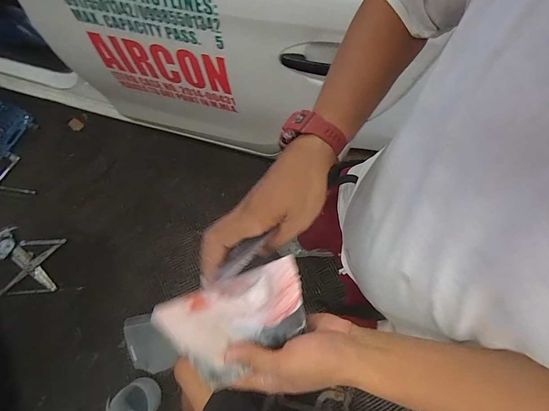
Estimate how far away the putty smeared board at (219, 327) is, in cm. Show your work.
Endpoints: (153, 325), (299, 269)
Actual span ≈ 15.7 cm
Span in pixels = sqrt((299 - 153)^2 + (325 - 269)^2) = 156 px
Focal length ≈ 320 px
Depth = focal length * actual span / span in pixels = 320 * 15.7 / 156 = 32.2 cm
